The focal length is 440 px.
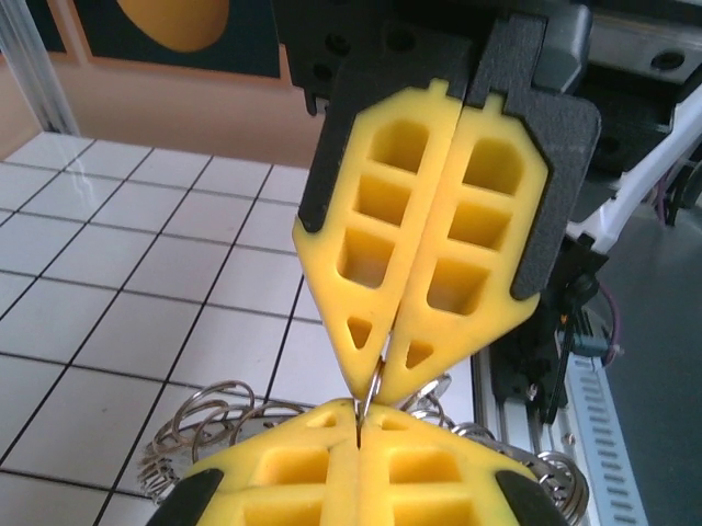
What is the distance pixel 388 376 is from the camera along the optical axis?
0.090 metres

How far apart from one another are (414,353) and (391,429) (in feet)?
0.061

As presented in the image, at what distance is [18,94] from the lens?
2.304 feet

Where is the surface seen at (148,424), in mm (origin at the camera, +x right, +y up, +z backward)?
(-180, -144, -388)

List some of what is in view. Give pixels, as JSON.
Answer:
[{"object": "grey wire-fringed metal keyring", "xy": [159, 468]}]

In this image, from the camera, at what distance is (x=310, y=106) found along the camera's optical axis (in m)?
0.149

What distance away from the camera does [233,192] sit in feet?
2.093

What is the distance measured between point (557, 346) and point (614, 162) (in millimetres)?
398

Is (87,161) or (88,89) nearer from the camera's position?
(87,161)

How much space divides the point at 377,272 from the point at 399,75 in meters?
0.043

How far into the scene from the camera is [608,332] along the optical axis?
1.616 ft

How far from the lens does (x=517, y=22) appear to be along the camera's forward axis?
0.286 feet

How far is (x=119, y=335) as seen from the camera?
45.2cm

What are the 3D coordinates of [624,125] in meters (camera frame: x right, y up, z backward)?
(0.071, 0.036, -0.111)

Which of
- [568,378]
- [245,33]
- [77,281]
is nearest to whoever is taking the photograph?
[568,378]

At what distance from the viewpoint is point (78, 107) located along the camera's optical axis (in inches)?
29.56

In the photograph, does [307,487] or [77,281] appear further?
[77,281]

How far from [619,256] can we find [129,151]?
75.1 cm
